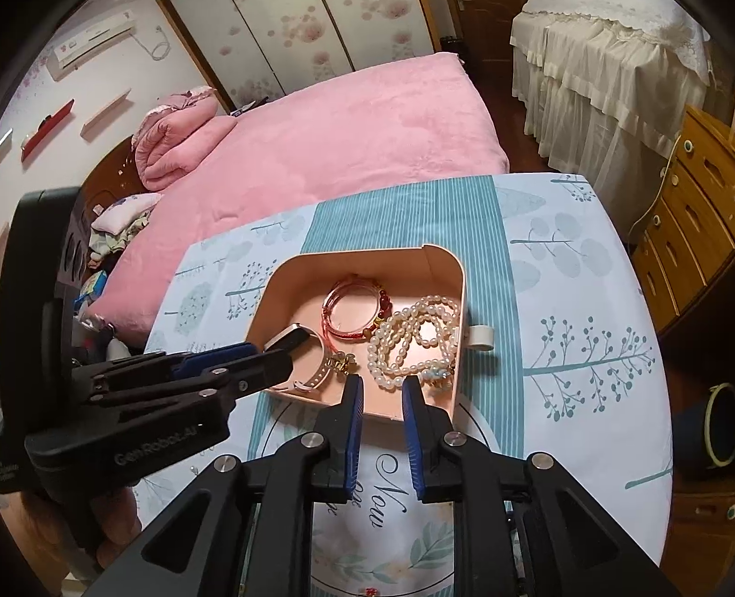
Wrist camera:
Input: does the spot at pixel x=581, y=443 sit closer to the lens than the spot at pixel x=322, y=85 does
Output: yes
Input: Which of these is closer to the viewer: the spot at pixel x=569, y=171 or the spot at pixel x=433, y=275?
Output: the spot at pixel x=433, y=275
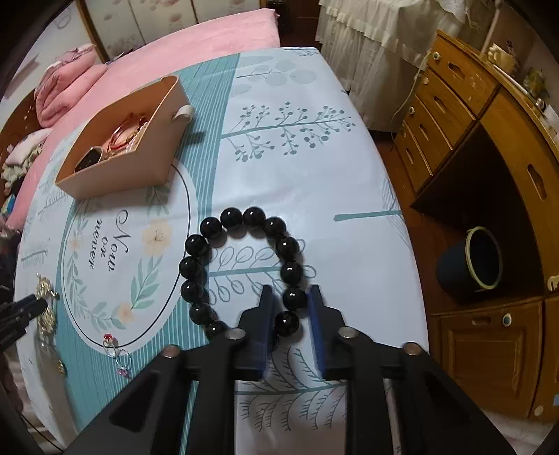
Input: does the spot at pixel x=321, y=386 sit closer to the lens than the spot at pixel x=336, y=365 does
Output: no
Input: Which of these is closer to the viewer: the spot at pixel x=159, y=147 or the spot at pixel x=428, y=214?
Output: the spot at pixel x=159, y=147
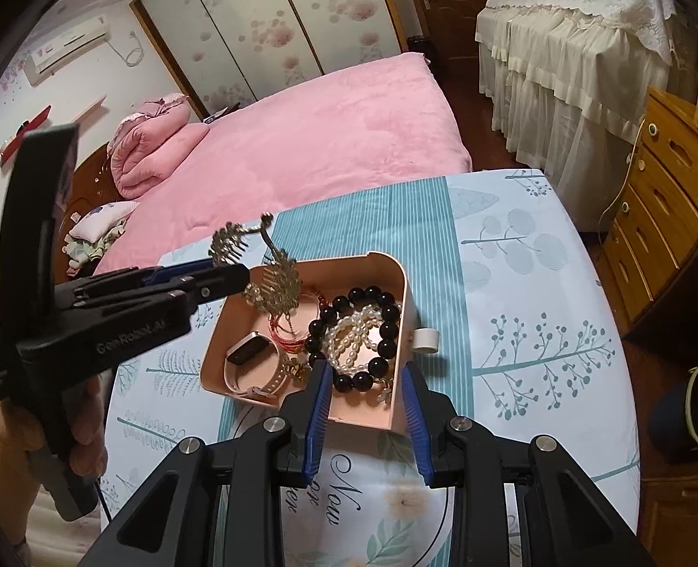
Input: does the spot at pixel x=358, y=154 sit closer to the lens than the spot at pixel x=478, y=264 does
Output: no
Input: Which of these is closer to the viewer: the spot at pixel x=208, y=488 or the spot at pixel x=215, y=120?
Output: the spot at pixel x=208, y=488
